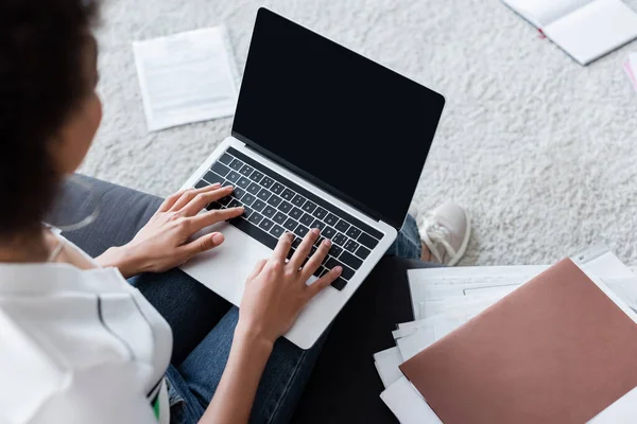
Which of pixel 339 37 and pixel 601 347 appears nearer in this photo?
pixel 601 347

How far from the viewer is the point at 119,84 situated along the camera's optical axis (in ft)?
5.51

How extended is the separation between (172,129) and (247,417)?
0.97 m

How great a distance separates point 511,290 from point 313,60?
1.36ft

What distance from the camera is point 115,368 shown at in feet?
1.94

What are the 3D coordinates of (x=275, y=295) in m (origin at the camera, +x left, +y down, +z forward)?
(0.06, 0.11, 0.86)

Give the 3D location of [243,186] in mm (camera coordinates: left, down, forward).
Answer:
(114, -40, 1003)

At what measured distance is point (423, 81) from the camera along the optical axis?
1.61 m

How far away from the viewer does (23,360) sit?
54 centimetres

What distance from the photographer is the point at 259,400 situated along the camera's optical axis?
84 cm

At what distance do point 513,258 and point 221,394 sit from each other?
32.5 inches

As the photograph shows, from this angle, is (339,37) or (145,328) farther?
(339,37)

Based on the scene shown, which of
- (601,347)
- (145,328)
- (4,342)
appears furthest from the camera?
(601,347)

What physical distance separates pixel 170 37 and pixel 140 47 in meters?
0.08

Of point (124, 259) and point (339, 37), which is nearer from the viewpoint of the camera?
point (124, 259)

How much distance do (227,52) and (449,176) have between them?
25.9 inches

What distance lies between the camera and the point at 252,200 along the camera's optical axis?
991mm

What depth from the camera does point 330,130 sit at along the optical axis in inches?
36.4

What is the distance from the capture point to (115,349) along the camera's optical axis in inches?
23.5

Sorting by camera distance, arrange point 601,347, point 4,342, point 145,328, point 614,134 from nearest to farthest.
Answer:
1. point 4,342
2. point 145,328
3. point 601,347
4. point 614,134

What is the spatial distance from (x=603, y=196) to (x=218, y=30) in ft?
3.40

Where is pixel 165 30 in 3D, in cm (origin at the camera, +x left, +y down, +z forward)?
(41, -49, 176)

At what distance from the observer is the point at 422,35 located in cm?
167
